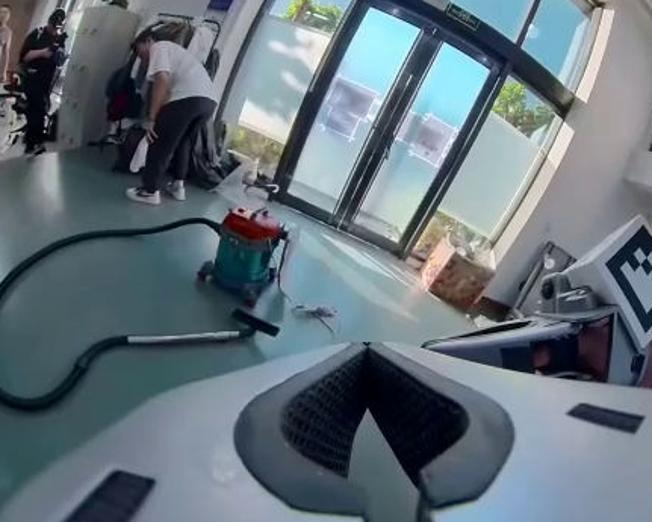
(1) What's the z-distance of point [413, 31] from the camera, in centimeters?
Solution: 146.8 cm
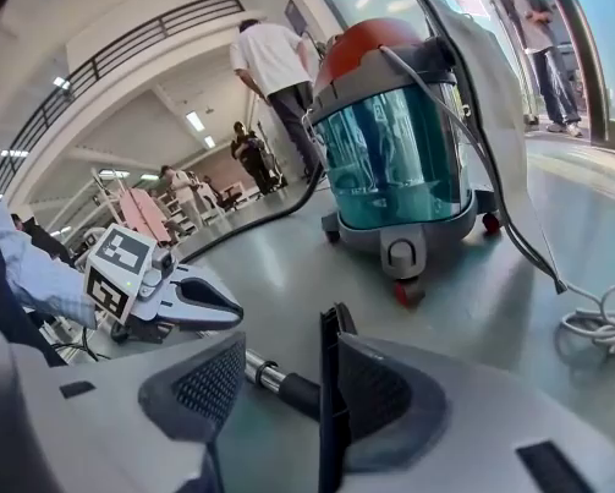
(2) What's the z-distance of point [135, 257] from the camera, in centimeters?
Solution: 16.2 cm
